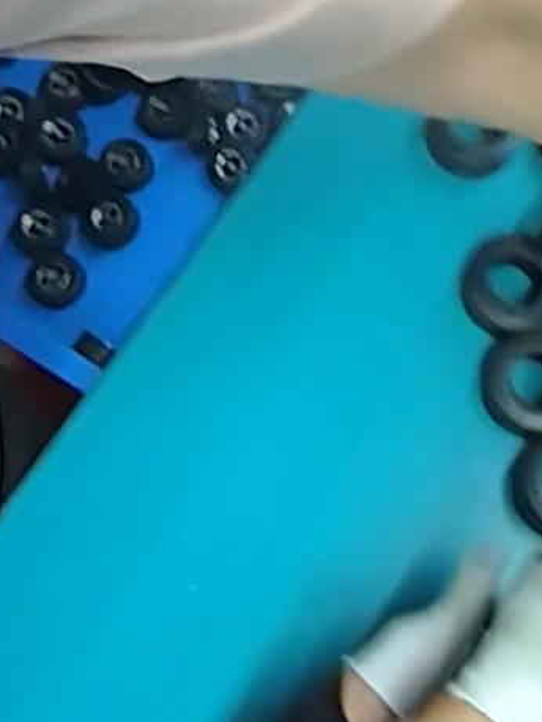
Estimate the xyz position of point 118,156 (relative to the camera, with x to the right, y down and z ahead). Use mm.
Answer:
(-108, -151, 654)

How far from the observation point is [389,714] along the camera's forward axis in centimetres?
23.6

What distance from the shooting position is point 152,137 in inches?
26.24

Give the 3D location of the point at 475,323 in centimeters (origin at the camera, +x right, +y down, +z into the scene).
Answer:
(7.8, -1.4, 32.4)

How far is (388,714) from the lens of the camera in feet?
0.773

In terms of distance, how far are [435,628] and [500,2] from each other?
0.167 meters

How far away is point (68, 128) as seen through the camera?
666mm

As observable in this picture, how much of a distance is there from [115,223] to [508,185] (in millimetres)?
377

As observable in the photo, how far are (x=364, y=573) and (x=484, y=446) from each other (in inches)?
2.43

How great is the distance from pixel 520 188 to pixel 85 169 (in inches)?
15.79

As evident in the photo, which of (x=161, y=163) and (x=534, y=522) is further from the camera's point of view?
(x=161, y=163)

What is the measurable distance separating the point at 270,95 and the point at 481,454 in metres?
0.427

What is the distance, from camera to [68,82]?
26.46 inches

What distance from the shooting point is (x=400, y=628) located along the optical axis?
0.251 meters

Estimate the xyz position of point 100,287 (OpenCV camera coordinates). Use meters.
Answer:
(-0.117, -0.054, 0.639)

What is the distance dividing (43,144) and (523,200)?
1.422ft

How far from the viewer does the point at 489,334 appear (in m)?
0.322

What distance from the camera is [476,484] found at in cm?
31.1

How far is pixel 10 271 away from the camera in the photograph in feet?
2.079
